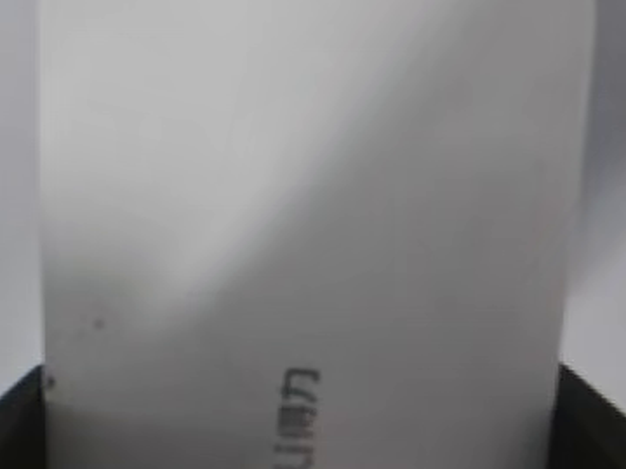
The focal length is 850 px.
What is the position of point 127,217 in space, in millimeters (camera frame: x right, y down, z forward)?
(-21, -2, 97)

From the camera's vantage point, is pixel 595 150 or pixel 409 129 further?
pixel 595 150

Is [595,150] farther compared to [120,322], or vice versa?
[595,150]

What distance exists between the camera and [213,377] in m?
0.102

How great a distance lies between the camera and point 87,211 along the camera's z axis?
3.80 inches

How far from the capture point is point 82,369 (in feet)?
0.331

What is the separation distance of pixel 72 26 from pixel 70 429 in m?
0.047

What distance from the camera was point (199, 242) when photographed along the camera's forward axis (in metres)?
0.098

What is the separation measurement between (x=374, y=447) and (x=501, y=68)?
0.047 metres

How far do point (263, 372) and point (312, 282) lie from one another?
0.041 ft

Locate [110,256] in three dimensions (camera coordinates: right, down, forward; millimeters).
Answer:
(-23, 3, 98)

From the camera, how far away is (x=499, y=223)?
0.099 m

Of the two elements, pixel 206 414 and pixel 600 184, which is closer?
pixel 206 414

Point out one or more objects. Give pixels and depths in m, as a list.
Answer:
- eraser [313, 200]: 0.097 m

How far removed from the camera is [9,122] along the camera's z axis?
194mm

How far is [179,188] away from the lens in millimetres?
96

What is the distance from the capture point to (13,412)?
99mm
